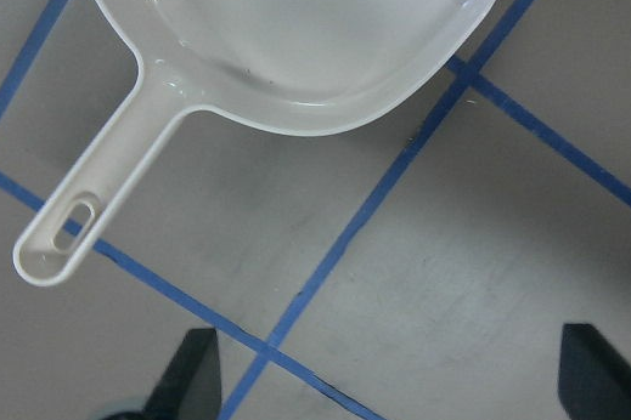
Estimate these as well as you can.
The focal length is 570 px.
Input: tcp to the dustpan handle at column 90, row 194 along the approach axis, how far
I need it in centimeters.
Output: 14.5 centimeters.
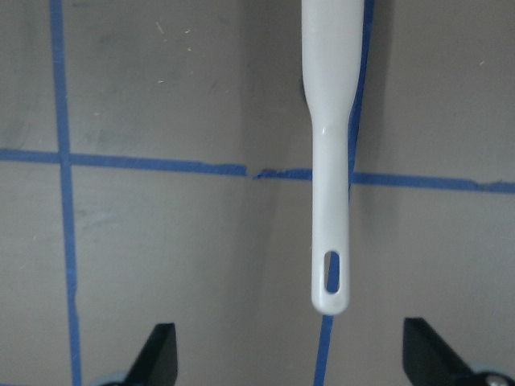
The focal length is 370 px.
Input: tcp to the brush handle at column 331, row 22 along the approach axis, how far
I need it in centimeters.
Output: 8.8 centimeters.
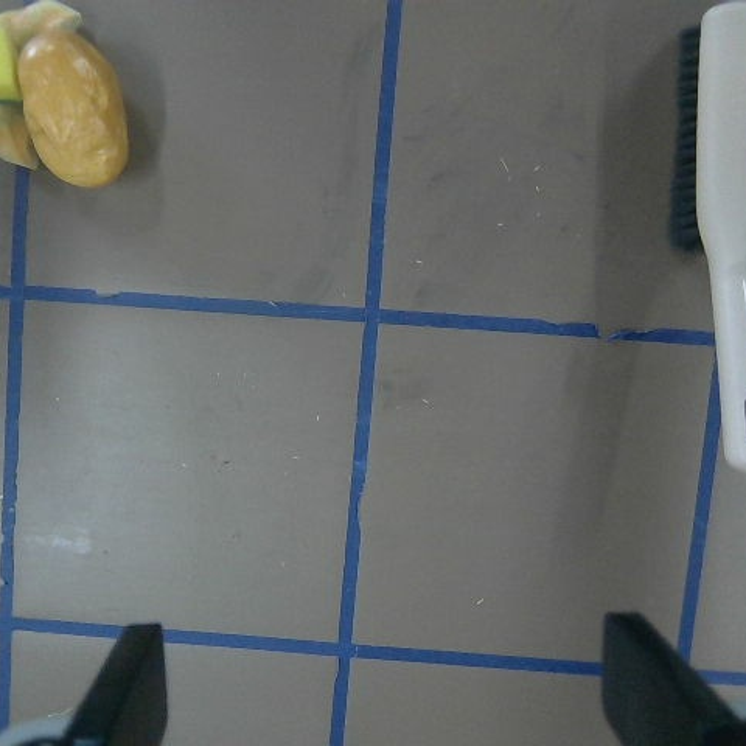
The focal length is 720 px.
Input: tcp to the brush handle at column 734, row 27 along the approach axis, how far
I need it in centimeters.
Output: 29.1 centimeters.
